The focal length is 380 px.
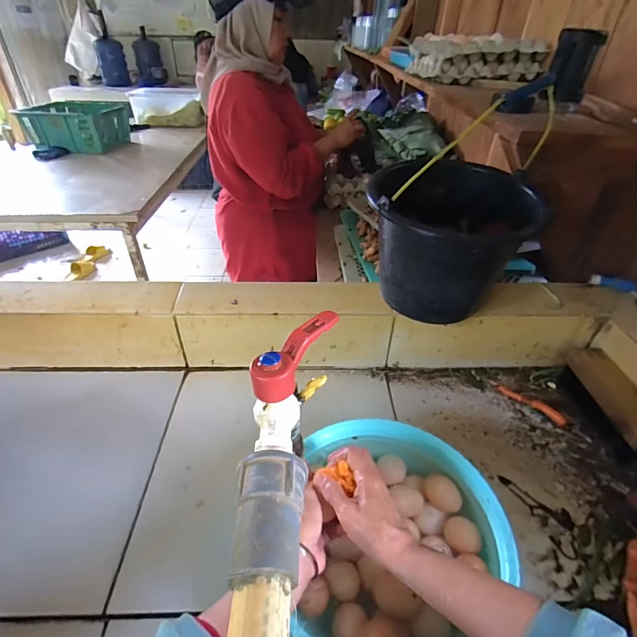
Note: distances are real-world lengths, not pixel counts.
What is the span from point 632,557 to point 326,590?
40.0 centimetres

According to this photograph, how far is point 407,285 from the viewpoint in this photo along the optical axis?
617 millimetres

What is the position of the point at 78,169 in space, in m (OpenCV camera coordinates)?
(-1.229, -0.764, 1.947)

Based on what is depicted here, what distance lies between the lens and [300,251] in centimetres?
129.7

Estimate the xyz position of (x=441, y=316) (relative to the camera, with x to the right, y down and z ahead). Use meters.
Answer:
(0.213, -0.003, 0.657)

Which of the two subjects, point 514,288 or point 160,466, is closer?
point 160,466

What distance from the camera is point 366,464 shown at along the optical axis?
407 mm

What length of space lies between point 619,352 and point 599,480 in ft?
0.728

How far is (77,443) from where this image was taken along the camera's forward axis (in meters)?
0.643

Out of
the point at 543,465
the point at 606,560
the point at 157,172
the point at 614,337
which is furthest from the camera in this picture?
the point at 157,172

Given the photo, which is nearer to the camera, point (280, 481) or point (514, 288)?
point (280, 481)

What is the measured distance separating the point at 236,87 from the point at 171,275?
5.251ft

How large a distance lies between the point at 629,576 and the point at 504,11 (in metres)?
1.458

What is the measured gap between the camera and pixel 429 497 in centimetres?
49.8

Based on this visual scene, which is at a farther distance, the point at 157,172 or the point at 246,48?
the point at 157,172

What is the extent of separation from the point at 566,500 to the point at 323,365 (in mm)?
441

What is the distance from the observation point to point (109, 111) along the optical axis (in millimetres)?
2027

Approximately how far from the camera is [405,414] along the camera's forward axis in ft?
2.228

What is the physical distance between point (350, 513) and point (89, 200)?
1.737 m

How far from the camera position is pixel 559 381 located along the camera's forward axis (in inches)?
28.78

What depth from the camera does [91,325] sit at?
67.1cm

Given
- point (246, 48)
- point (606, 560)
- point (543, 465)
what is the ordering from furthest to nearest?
point (246, 48), point (543, 465), point (606, 560)

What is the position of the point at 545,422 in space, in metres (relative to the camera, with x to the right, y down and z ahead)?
(0.394, 0.181, 0.660)
